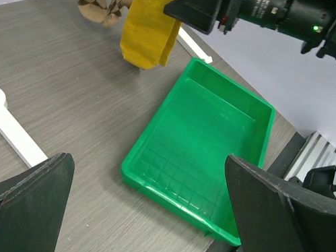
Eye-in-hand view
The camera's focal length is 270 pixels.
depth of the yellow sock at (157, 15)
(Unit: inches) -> 16.4 inches
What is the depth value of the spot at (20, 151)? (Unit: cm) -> 42.5 centimetres
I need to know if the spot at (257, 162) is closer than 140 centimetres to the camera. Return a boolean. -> true
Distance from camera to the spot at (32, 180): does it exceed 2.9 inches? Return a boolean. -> true
